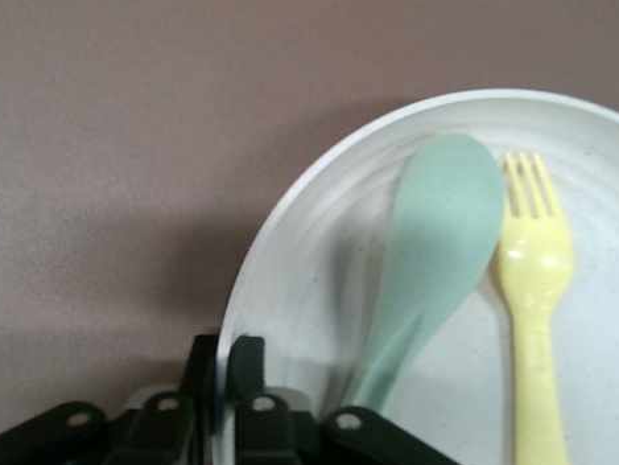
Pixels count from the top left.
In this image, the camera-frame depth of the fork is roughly 17.8cm.
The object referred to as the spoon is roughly 8.1cm long.
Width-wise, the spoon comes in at 3.2cm.
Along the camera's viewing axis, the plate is 17.1cm out.
